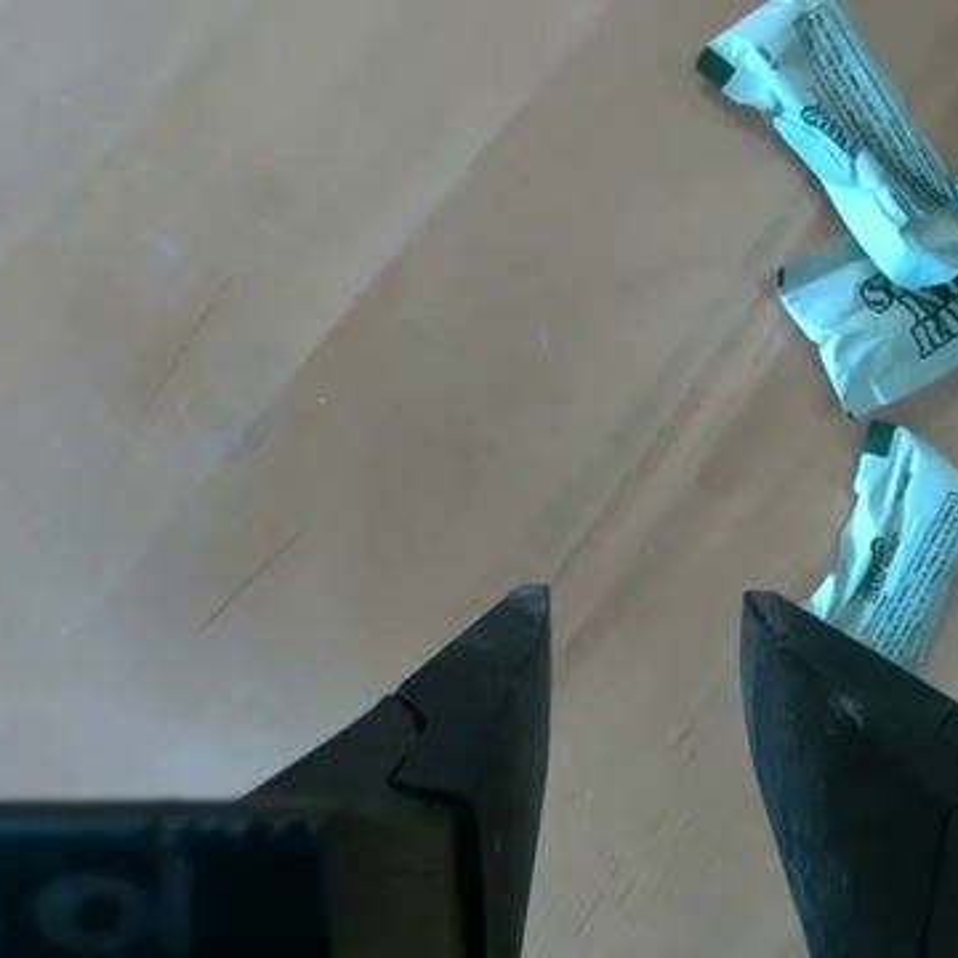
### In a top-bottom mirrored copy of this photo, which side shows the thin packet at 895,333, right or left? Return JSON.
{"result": "right"}

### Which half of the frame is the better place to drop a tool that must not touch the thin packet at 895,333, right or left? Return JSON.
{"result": "left"}

